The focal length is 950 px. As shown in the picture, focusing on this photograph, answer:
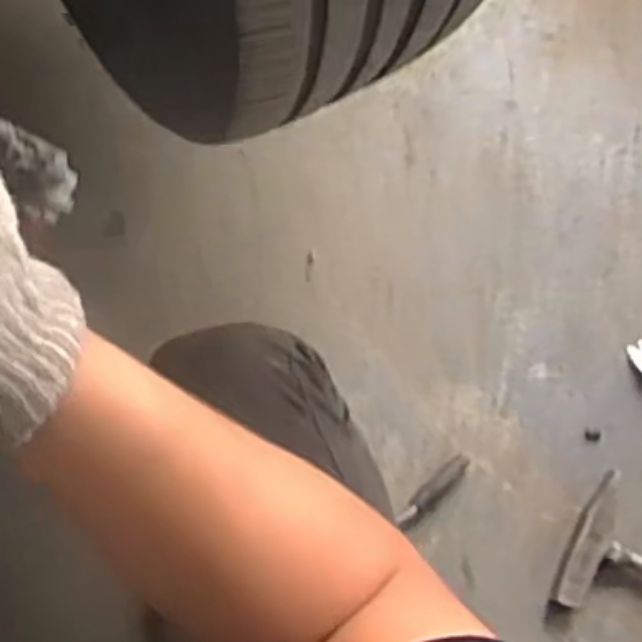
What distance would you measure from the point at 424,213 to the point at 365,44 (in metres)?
0.444

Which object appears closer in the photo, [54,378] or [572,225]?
[54,378]

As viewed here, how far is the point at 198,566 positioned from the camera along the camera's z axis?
338mm

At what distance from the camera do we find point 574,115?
994mm

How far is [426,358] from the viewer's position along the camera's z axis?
0.933m

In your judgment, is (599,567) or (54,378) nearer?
(54,378)

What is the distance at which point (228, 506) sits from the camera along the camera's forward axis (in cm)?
33.7

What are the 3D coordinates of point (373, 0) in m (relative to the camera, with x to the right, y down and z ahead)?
(0.027, -0.165, 0.489)

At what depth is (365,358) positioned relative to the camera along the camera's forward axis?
924 mm

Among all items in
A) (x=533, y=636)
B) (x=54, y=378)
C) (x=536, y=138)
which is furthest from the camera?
(x=536, y=138)

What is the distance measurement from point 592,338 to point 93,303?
1.618 ft

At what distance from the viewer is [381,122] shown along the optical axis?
0.969 metres

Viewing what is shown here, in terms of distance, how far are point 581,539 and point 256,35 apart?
0.604 metres

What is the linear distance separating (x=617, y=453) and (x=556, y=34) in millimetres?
425

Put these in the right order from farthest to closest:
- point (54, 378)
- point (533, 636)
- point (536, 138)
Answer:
point (536, 138) → point (533, 636) → point (54, 378)

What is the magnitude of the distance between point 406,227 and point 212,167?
201mm

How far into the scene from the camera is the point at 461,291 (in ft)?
3.120

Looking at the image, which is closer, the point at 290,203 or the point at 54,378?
the point at 54,378

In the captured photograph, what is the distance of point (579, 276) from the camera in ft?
3.133

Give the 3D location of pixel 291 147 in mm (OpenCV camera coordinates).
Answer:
(-30, -172, 937)

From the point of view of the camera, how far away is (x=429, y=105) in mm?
977

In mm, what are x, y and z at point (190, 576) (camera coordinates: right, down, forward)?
(-47, 90, 340)

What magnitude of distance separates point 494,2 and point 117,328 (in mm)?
523
